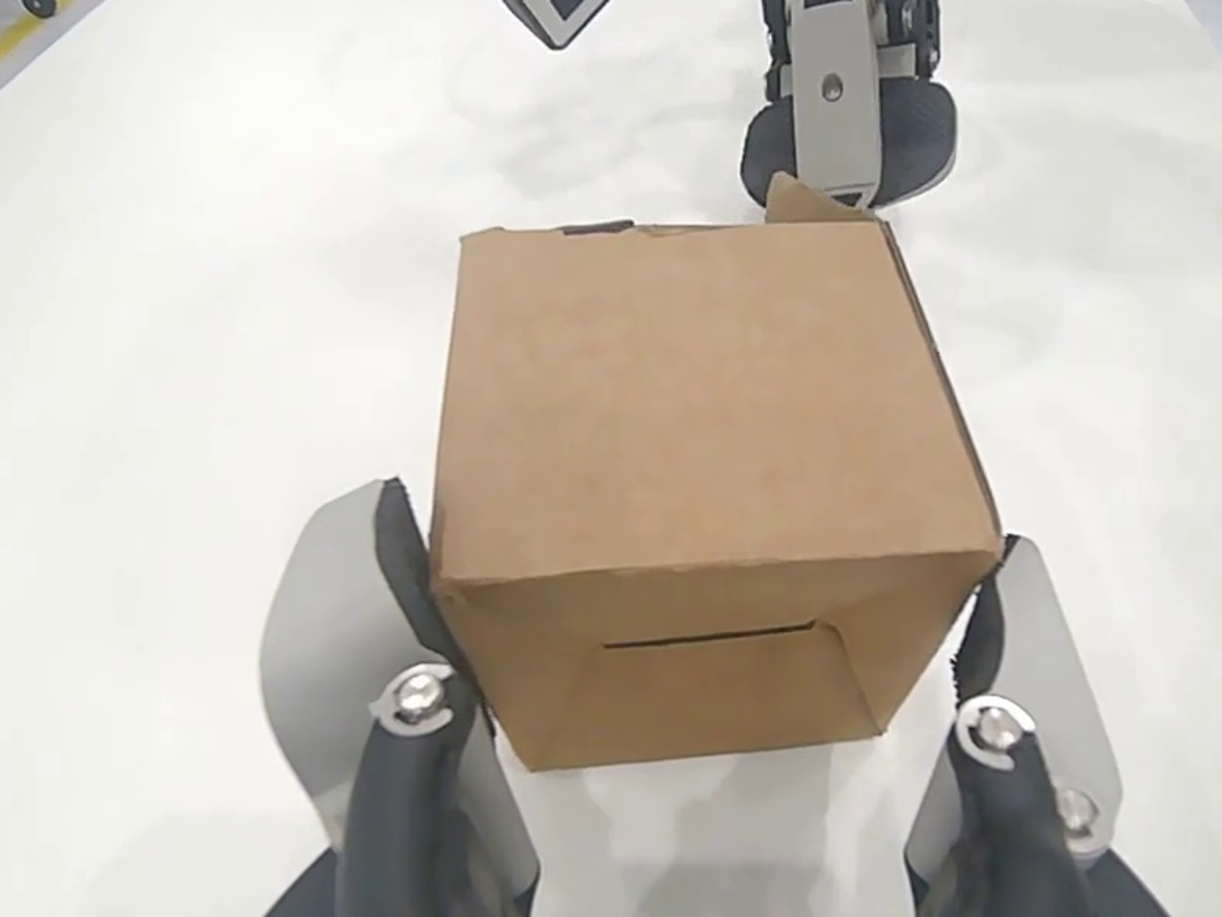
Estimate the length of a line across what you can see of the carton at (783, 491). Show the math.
Physical size ≈ 8.0 cm
Edge pixels: (435, 502), (987, 485)
Size in the image = sqrt((987 - 435)^2 + (502 - 485)^2) = 552 px
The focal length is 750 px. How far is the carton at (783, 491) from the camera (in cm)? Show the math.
Depth = focal length * physical size / size in the image = 750 * 8.0 / 552 = 10.9 cm
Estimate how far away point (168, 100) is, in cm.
31.1
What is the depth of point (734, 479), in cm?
10.8
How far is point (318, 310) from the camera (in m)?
0.244
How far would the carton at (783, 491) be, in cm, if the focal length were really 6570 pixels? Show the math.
Depth = focal length * physical size / size in the image = 6570 * 8.0 / 552 = 95.2 cm
